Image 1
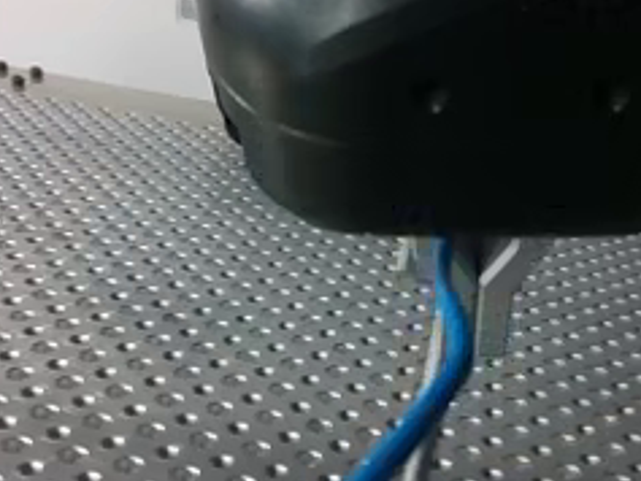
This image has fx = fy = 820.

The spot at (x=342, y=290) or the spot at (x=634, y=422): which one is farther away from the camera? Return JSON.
{"answer": "spot at (x=342, y=290)"}
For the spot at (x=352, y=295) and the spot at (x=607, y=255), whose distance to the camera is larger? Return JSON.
{"answer": "spot at (x=607, y=255)"}
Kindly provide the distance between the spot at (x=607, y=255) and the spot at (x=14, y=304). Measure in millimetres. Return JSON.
{"answer_mm": 339}
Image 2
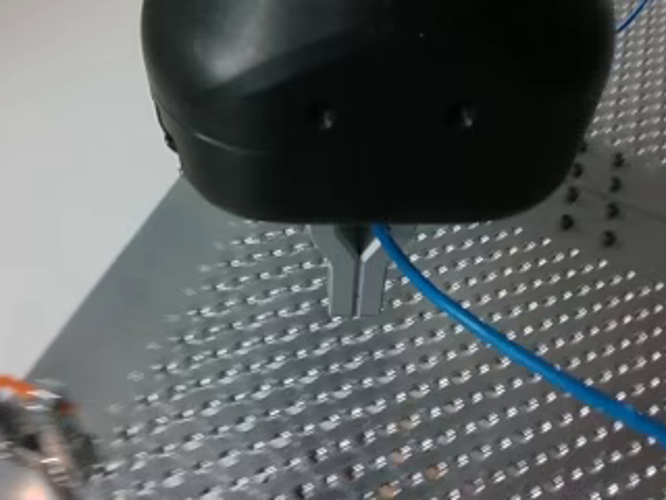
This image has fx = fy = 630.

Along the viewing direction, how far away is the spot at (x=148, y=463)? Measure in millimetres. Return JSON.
{"answer_mm": 304}
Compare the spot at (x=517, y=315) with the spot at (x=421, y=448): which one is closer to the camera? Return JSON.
{"answer": "spot at (x=421, y=448)"}
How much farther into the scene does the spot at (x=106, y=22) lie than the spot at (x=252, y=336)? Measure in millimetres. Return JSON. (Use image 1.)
{"answer_mm": 773}
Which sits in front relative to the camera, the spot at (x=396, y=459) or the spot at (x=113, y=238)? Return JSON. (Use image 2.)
{"answer": "spot at (x=396, y=459)"}
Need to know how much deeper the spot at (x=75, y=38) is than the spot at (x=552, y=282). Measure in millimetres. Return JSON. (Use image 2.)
{"answer_mm": 108}
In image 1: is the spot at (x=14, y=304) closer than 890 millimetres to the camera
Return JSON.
{"answer": true}
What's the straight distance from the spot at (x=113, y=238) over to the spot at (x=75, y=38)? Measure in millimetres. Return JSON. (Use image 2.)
{"answer_mm": 236}
